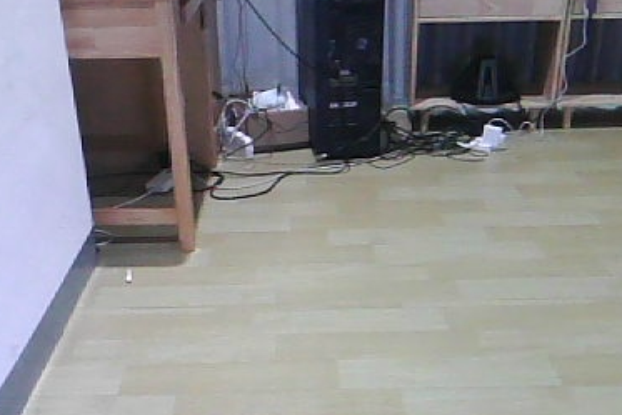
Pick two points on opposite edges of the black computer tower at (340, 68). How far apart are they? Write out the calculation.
Actual size ≈ 30.9 cm
Opposite edges: (300, 68), (382, 68)
Size in the image = 382 - 300 = 82 px
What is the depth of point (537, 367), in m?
1.821
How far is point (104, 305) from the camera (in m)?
2.139
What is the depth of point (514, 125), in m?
3.406
